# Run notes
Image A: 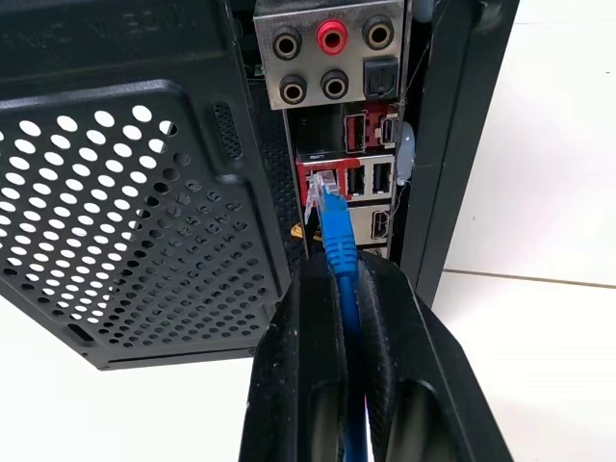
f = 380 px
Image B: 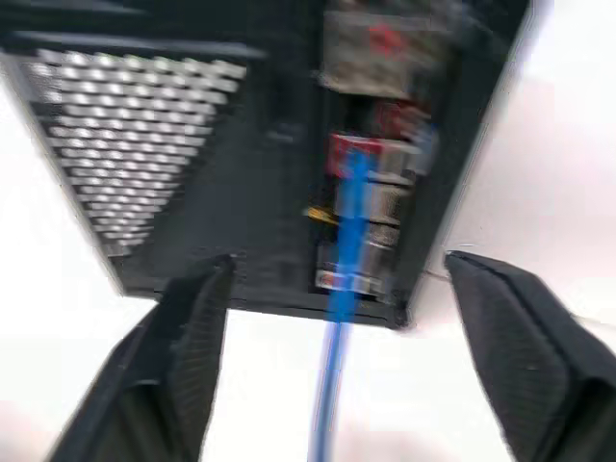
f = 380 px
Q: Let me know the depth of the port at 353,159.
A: 6.1 in
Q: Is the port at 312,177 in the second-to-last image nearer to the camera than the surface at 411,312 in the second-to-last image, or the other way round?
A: the surface at 411,312 in the second-to-last image
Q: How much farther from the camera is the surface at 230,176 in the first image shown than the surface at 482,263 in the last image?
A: 1.4 in
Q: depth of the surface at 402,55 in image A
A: 3.9 in
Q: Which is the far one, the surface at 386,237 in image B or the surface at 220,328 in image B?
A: the surface at 386,237 in image B
